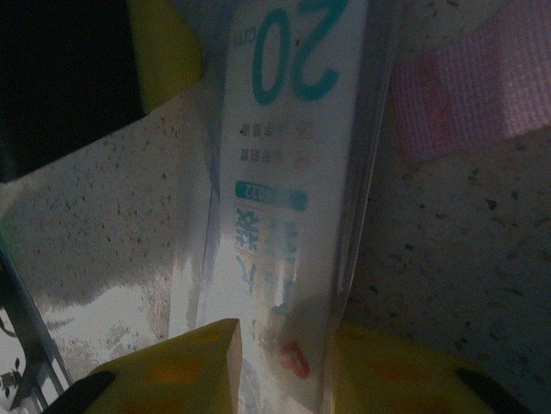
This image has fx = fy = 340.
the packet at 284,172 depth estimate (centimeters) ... 8.9
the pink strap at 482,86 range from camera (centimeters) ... 7.7
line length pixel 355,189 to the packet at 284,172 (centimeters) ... 1.9
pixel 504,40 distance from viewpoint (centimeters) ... 7.4
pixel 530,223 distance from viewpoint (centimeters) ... 7.4
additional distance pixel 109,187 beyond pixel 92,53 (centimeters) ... 8.8
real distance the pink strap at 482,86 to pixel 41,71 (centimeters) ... 10.0
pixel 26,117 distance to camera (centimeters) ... 7.4
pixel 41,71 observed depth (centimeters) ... 7.4
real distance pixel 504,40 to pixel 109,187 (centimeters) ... 16.5
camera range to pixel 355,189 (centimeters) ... 8.7
